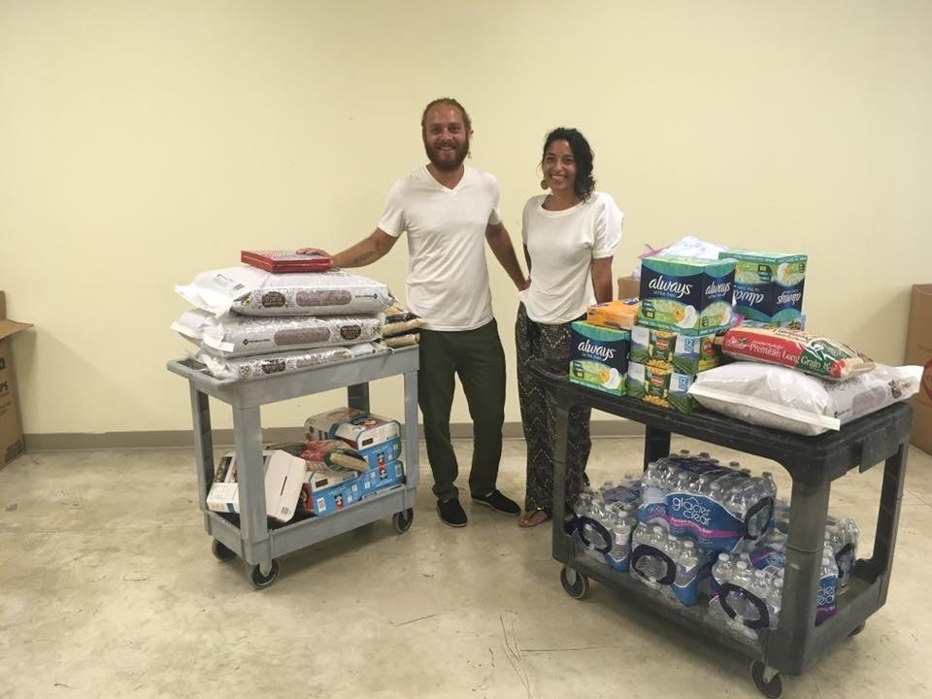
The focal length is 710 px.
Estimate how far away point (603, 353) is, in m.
2.14
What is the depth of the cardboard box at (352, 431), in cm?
276.4
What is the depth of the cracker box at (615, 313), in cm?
218.0
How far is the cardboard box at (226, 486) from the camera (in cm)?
249.6
